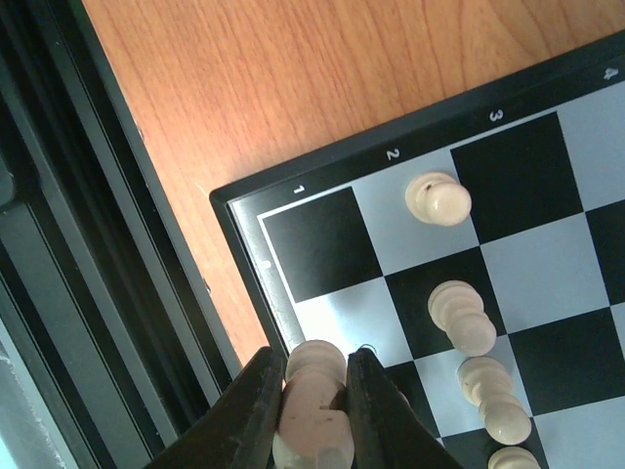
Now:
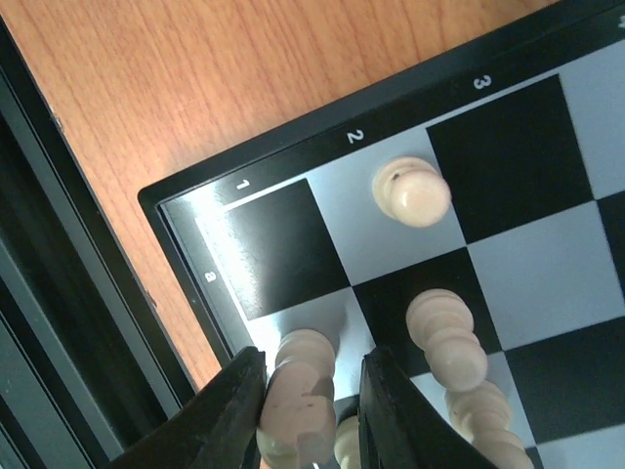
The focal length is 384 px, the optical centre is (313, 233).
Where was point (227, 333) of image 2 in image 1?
[276, 313]
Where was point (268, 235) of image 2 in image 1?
[317, 232]
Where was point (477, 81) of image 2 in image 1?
[492, 114]
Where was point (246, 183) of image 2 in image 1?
[302, 188]
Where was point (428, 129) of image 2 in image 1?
[451, 151]
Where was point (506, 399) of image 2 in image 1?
[509, 374]
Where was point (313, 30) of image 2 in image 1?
[359, 67]
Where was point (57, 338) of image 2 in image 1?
[119, 317]
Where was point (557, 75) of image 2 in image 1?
[555, 112]
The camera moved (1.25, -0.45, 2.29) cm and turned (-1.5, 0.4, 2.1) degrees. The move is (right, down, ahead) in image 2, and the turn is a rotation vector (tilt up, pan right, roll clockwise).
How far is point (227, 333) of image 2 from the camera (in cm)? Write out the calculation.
Match in image 1: (276, 313)
Lens distortion: small
With the camera's turn undone = (276, 313) rotated by (1.5, -0.4, -2.1) degrees = (276, 304)
Parallax in x = 276 - 227 = 49 px
Pixels from centre = 276 - 313 = -37 px
Depth = (focal length * move right - pixels from centre * move ahead) / parallax = (384 * 1.25 - (-37) * 2.29) / 49 = (480 - (-84.73)) / 49 = 564.73 / 49 = 11.5 cm
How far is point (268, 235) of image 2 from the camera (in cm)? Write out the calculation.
Match in image 1: (317, 232)
Lens distortion: small
With the camera's turn undone = (317, 232) rotated by (1.5, -0.4, -2.1) degrees = (314, 222)
Parallax in x = 314 - 268 = 46 px
Pixels from centre = 314 - 313 = 1 px
Depth = (focal length * move right - pixels from centre * move ahead) / parallax = (384 * 1.25 - 1 * 2.29) / 46 = (480 - 2.29) / 46 = 477.71 / 46 = 10.4 cm
